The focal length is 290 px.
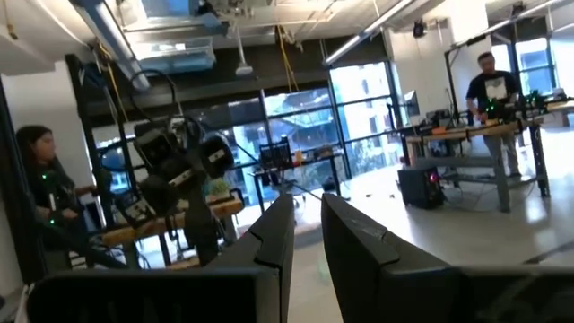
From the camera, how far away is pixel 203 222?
71.0cm

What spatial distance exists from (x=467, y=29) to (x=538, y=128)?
7.443 feet

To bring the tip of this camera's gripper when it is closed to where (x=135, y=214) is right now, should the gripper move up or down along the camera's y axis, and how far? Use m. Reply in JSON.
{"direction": "down", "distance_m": 0.065}

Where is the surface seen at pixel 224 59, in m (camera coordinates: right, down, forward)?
(-0.923, -1.522, 4.474)

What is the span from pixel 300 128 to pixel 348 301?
4.696m

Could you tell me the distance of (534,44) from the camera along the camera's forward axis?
14.822ft

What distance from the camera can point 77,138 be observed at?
3.310 m

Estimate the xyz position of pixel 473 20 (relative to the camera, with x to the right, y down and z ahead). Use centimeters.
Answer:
(292.5, -213.7, 444.7)

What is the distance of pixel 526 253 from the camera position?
198.0 cm

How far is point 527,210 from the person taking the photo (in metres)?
2.668

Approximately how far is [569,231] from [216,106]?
4.097 meters

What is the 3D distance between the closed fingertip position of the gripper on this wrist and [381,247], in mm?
44

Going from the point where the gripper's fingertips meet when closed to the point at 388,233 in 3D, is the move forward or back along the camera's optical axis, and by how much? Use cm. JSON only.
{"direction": "back", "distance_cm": 3.5}

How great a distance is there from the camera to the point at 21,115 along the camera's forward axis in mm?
3173

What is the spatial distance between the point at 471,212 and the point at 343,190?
83.07 inches

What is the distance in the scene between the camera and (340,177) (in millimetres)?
4859

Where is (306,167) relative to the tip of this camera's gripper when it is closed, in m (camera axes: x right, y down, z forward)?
(0.330, 0.118, 4.524)

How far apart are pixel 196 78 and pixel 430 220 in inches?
142.42

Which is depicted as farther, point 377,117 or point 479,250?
point 377,117

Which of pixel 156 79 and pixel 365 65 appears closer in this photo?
pixel 156 79

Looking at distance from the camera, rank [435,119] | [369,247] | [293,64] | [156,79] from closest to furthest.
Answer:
[369,247] < [435,119] < [156,79] < [293,64]

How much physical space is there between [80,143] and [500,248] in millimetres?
4196

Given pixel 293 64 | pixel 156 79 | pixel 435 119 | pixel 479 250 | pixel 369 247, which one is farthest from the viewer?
pixel 293 64

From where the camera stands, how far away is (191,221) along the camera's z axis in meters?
0.703

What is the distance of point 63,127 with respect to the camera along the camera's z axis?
3.280 meters

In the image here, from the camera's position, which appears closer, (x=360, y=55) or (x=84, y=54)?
(x=84, y=54)

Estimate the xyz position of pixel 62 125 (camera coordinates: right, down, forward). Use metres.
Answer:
(-2.531, -0.381, 3.281)
